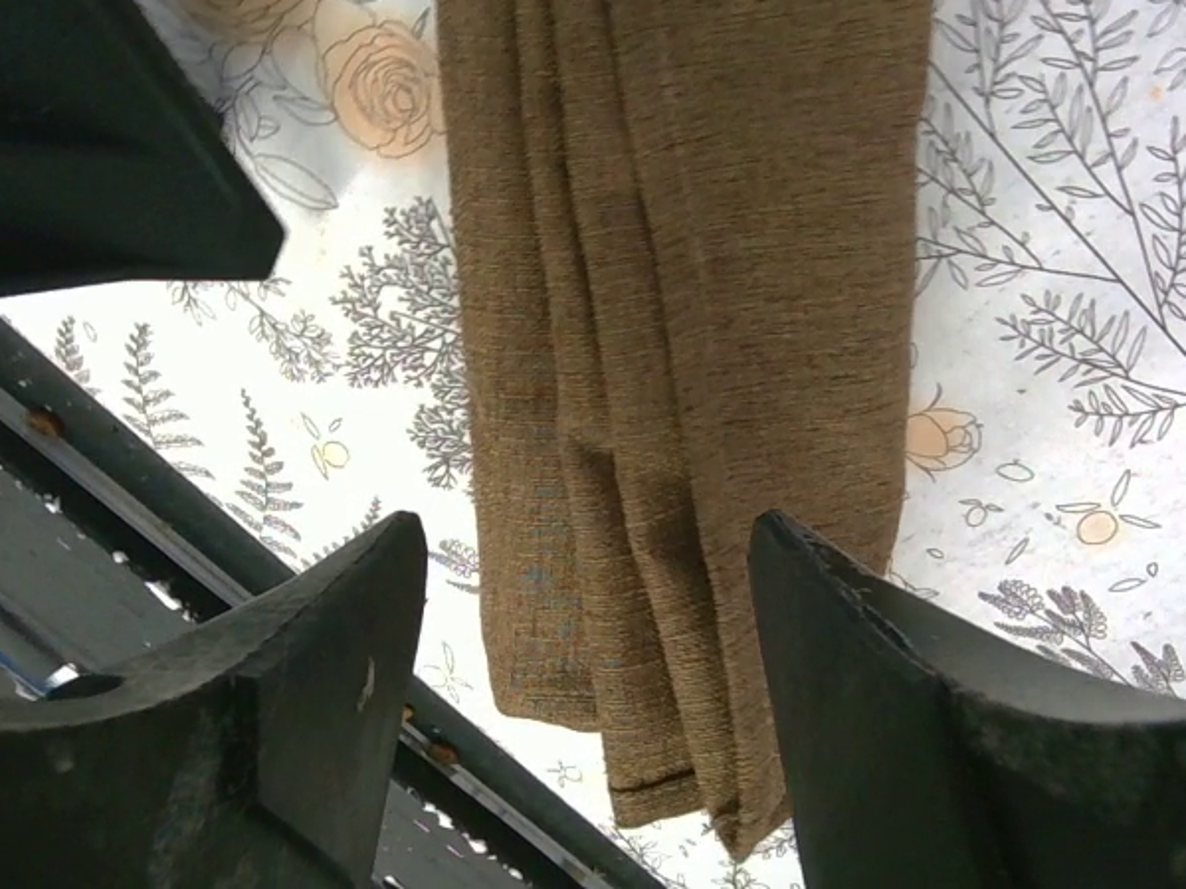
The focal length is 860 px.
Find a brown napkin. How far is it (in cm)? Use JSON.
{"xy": [684, 76], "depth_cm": 15.4}
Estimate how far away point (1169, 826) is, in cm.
4.6
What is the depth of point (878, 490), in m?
0.17
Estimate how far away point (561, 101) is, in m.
0.16
